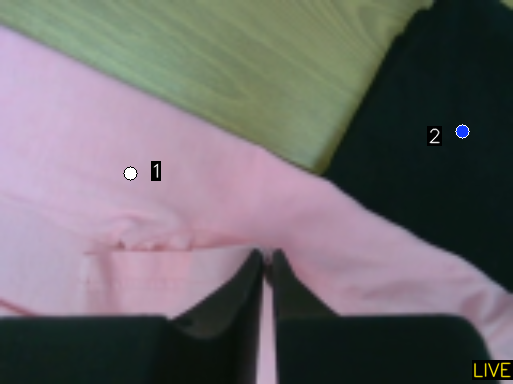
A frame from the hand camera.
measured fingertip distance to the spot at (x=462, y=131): 12.9 cm.
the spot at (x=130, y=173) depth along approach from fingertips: 6.8 cm.
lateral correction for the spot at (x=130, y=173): Left.
